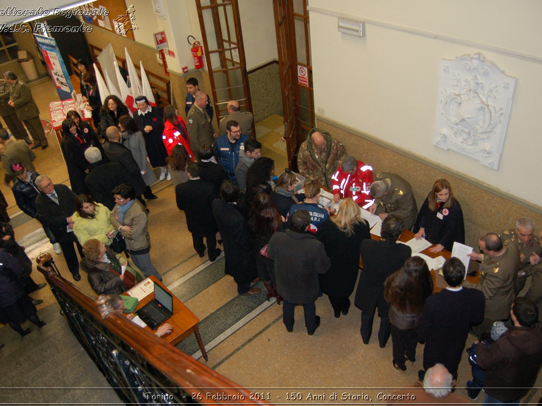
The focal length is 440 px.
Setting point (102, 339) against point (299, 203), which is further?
point (299, 203)

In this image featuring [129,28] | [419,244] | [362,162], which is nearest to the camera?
[419,244]

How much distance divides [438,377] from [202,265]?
380 cm

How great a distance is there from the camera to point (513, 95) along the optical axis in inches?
156

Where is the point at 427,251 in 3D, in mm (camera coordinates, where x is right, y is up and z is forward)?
(1659, -514, 4597)

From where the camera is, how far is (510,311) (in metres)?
3.52

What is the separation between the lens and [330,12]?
543cm

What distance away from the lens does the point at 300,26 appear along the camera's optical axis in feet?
21.1

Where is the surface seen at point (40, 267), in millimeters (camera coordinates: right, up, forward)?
(-2122, -597, 4092)

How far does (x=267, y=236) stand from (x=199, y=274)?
63.7 inches

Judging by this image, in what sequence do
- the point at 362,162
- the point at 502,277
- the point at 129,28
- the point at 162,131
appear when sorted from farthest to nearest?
the point at 129,28, the point at 162,131, the point at 362,162, the point at 502,277

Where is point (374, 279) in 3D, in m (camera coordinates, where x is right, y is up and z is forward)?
(0.96, -0.71, 4.03)

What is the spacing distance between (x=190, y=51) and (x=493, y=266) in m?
6.77

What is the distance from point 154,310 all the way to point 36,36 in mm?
6687

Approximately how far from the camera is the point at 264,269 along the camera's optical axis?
5046mm

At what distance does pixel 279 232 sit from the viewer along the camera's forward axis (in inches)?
166

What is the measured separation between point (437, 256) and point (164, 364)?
345cm

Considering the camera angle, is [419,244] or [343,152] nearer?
[419,244]

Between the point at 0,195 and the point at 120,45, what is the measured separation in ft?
17.0

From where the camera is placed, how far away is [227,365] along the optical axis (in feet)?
15.3

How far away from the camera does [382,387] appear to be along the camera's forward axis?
4285mm

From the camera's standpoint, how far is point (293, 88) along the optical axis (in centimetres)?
696

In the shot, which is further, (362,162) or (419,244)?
(362,162)
